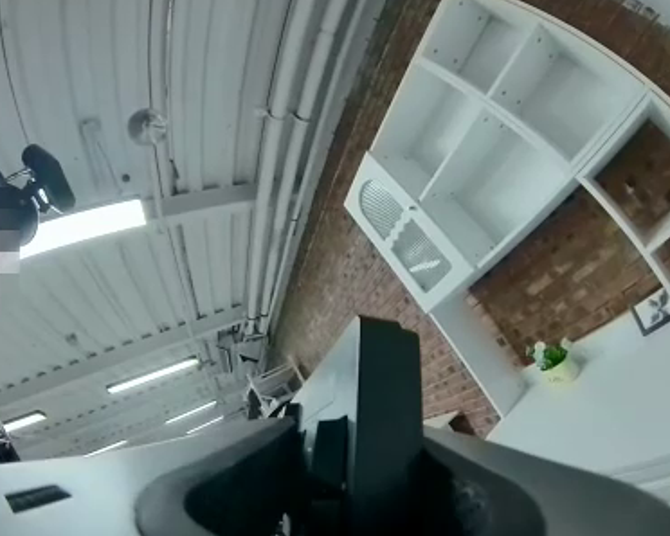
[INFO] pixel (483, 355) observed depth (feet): 3
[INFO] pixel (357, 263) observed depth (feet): 6
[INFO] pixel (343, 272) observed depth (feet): 7
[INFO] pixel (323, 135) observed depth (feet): 6
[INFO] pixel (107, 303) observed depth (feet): 7
